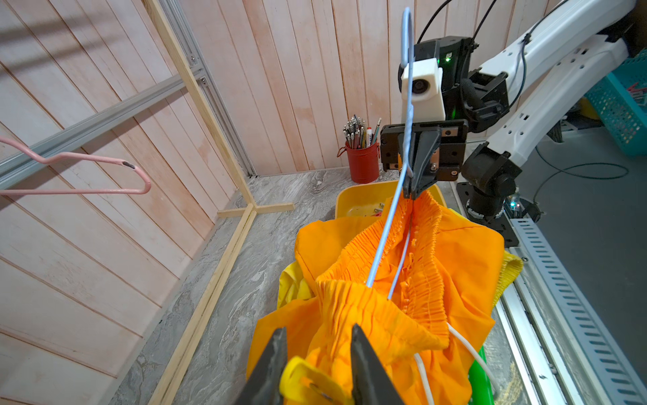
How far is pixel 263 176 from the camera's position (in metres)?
0.925

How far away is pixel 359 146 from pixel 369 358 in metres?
0.616

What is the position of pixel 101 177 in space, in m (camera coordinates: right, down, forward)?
(-0.463, -0.060, 0.486)

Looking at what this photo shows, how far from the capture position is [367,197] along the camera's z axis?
620mm

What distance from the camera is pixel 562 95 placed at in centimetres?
37.9

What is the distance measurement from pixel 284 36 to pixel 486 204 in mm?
672

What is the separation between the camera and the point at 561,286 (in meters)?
0.383

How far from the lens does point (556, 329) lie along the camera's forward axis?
1.137 ft

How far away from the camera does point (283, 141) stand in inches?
33.96

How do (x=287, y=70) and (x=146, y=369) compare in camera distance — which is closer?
(x=146, y=369)

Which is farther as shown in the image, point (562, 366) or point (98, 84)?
point (98, 84)

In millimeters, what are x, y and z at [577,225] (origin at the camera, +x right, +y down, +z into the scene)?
(520, 35, 453)

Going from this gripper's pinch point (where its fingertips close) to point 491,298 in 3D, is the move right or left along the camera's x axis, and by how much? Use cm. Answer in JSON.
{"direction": "right", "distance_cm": 19.6}

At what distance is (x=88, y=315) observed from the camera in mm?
436

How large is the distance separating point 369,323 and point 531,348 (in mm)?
382

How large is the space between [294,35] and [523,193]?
0.716m

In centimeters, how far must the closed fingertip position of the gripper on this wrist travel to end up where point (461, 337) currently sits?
21.7

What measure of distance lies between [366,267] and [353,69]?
2.081 ft

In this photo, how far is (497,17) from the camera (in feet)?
1.835

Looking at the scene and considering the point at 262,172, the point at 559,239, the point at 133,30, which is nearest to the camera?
the point at 559,239

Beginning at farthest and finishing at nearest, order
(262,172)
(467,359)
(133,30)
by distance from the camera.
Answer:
(262,172) > (133,30) > (467,359)

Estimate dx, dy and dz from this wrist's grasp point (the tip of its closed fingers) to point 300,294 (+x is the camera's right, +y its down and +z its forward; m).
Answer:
(-0.028, 0.075, 0.254)

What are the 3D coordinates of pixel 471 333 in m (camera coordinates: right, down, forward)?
(0.164, 0.125, 0.240)

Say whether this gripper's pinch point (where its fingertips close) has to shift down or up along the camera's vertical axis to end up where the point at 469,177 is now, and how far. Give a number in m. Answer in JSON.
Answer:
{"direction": "up", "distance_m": 0.107}

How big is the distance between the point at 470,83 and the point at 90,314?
2.494 feet

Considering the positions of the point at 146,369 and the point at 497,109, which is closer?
the point at 497,109

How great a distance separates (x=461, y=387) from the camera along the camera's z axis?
0.718ft
